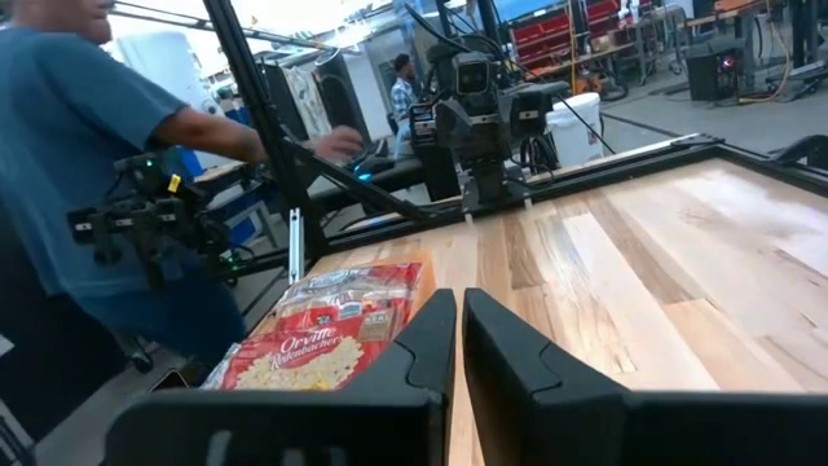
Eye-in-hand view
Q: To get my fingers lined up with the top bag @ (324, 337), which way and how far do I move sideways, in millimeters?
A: Something like 98 millimeters left.
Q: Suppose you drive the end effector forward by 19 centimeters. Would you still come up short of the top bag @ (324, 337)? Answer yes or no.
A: yes
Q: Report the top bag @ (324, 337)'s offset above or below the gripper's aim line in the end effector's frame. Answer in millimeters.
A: Move the gripper 170 millimeters down.
